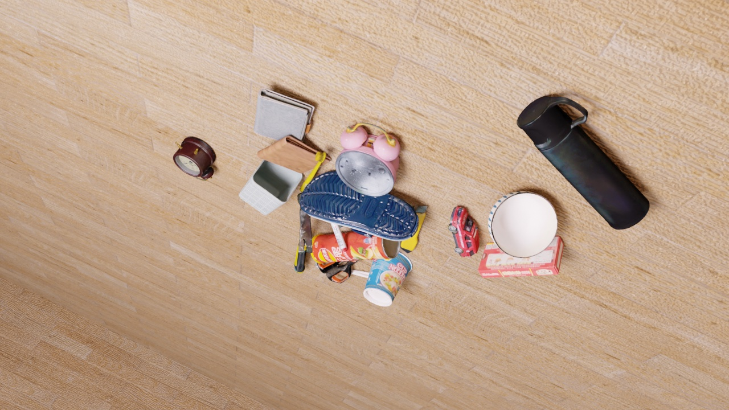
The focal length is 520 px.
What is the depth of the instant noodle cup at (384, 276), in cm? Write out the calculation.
Edge pixels: (400, 252), (370, 302)
Real size across the line of sight ≈ 13.6 cm
Size in the image = √((400 − 370)² + (302 − 252)²) = 58 px
Distance = focal length × real size / size in the image = 520 × 13.6 / 58 = 121.9 cm
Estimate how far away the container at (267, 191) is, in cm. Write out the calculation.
Edge pixels: (284, 166), (254, 209)
Real size across the line of sight ≈ 11.1 cm
Size in the image = √((284 − 254)² + (209 − 166)²) = 52 px
Distance = focal length × real size / size in the image = 520 × 11.1 / 52 = 111.0 cm
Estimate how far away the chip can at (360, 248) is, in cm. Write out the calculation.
Edge pixels: (312, 249), (399, 242)
Real size across the line of sight ≈ 20.1 cm
Size in the image = √((399 − 312)² + (249 − 242)²) = 87 px
Distance = focal length × real size / size in the image = 520 × 20.1 / 87 = 120.1 cm
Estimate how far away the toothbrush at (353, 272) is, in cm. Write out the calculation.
Edge pixels: (316, 266), (369, 275)
Real size across the line of sight ≈ 14.0 cm
Size in the image = √((369 − 316)² + (275 − 266)²) = 54 px
Distance = focal length × real size / size in the image = 520 × 14.0 / 54 = 134.8 cm
